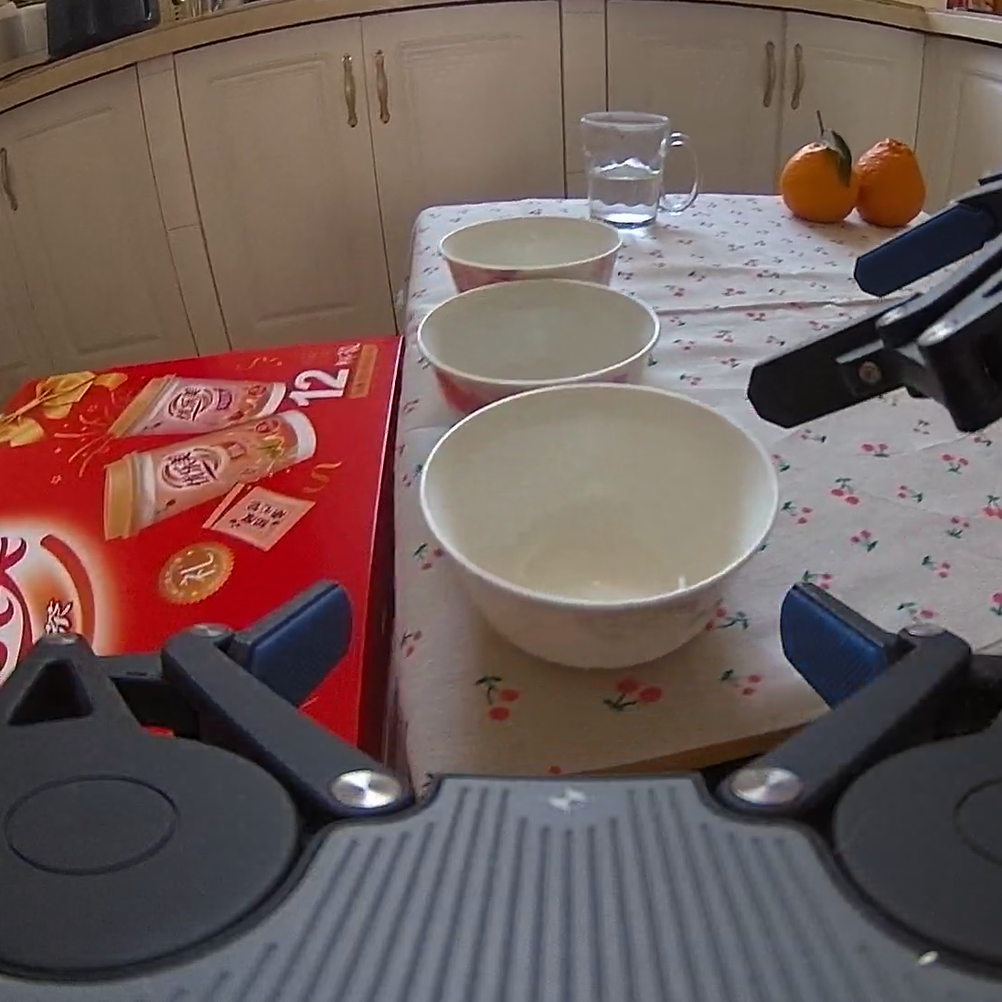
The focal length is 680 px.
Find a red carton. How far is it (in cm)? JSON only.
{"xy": [124, 508], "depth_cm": 31.6}
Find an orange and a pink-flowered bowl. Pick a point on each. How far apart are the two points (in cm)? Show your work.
Orange: pixel (891, 182), depth ≈ 59.8 cm
Pink-flowered bowl: pixel (506, 249), depth ≈ 43.5 cm
Difference across the image ≈ 38.8 cm
Depth difference = 59.8 − 43.5 = 16.3 cm
Total distance = √(difference across the image² + depth difference²) = √(38.8² + 16.3²) = 42.1 cm
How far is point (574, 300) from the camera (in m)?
0.342
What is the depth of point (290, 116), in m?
1.115
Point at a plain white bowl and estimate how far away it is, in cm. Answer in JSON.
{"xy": [597, 516], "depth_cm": 25.4}
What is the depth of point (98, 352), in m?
1.271
